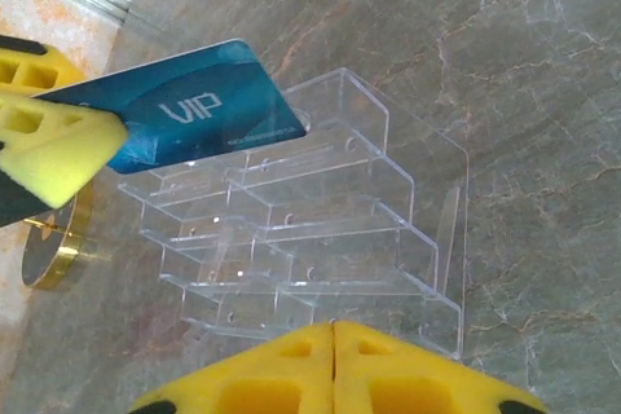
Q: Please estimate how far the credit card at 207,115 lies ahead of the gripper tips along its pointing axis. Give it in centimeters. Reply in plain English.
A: Along where the gripper points, the separation between its tips and the credit card at 207,115 is 9.7 cm.
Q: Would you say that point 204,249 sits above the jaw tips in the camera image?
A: Yes.
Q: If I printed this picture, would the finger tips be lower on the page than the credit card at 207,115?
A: Yes.
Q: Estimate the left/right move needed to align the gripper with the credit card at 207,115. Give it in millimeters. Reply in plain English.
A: The side offset from the fingertips to the credit card at 207,115 works out to 45 mm left.
